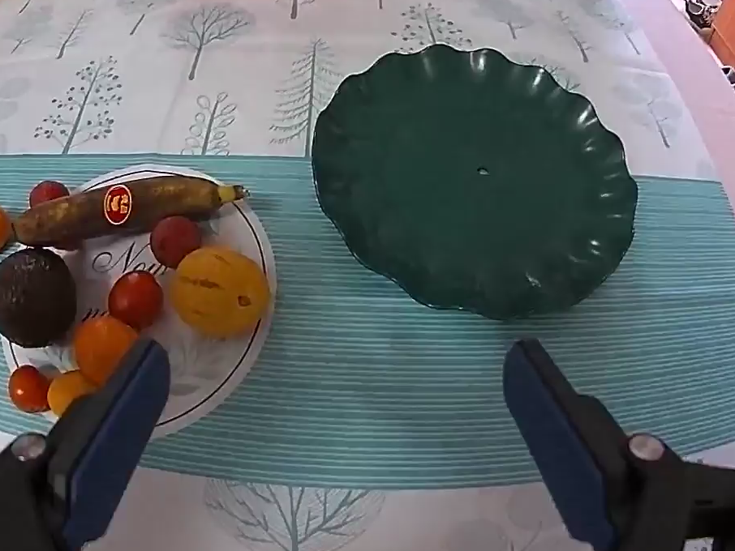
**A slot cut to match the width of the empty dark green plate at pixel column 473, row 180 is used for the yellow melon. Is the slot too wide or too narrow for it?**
Too wide.

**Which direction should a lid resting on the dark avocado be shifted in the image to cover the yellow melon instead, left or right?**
Right.

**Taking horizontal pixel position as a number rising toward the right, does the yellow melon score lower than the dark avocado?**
No.

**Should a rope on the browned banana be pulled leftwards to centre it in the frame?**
No.

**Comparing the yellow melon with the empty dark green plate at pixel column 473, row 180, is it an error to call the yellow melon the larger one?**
Yes.

